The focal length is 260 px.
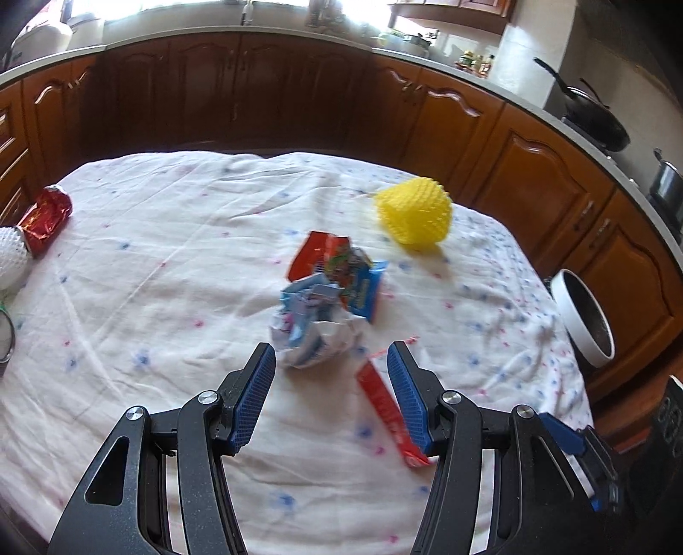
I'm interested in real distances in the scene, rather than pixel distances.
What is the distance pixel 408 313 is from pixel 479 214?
0.317 metres

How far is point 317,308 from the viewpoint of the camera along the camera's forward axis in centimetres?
17.9

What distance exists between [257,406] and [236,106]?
1468 millimetres

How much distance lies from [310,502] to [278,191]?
325 mm

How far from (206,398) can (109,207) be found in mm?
322

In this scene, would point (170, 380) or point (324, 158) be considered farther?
point (324, 158)

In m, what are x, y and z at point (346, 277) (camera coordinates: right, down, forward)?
(0.015, -0.002, 0.222)

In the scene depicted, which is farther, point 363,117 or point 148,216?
point 363,117

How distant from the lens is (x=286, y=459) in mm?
136

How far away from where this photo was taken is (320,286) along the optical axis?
0.172 metres

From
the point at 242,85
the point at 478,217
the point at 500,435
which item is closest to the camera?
the point at 500,435

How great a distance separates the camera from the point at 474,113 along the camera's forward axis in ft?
2.315

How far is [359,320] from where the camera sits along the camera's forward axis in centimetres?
19.8

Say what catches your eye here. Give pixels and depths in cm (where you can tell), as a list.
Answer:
- white-rimmed trash bin [582,318]
- cloth-covered table [149,278]: 19.7 cm
- red foil wrapper [42,220]
- yellow foam net [414,218]
- white foam net [10,256]

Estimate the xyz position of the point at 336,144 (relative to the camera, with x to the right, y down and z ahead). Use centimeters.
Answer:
(4.8, -86.6, 152.3)

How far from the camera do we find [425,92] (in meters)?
0.866

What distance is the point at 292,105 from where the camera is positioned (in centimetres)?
121.9

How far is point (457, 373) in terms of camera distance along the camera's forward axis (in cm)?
20.5
